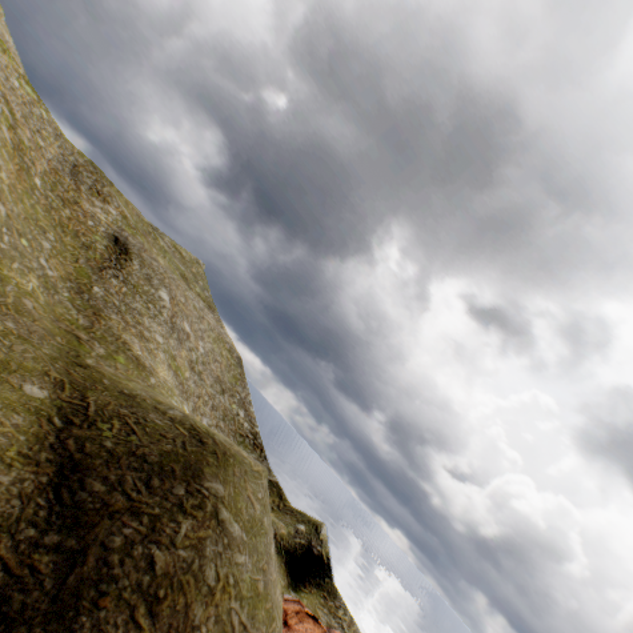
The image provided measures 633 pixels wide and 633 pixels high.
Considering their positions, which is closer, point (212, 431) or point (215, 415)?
point (212, 431)

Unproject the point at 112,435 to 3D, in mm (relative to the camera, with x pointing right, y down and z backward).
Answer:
(-10371, 6153, -22361)

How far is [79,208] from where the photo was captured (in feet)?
155

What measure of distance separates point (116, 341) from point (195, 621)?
72.5ft

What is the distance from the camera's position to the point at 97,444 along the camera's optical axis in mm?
21334

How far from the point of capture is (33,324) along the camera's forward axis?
1089 inches

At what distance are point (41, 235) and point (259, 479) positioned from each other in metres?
26.8

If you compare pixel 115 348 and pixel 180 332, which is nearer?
pixel 115 348

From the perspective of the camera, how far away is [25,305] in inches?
1112

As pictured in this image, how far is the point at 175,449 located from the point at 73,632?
9.15 metres

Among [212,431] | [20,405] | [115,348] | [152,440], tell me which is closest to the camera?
[20,405]

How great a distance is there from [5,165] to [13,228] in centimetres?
658

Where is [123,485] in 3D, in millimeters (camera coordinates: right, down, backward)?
(-8846, 7857, -19956)

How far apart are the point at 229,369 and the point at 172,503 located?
131 ft

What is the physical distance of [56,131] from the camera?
55234 millimetres

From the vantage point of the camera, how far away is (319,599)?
3740cm

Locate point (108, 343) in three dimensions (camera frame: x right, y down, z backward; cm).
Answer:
(-1549, 215, -3317)

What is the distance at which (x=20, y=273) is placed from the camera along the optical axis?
99.6 ft

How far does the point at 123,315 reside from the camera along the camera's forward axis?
3894 centimetres

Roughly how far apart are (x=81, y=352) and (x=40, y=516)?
14.4 metres

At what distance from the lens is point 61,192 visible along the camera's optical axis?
45844 millimetres

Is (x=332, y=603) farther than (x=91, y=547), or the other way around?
(x=332, y=603)

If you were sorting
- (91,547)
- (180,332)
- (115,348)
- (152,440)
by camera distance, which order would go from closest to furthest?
(91,547), (152,440), (115,348), (180,332)
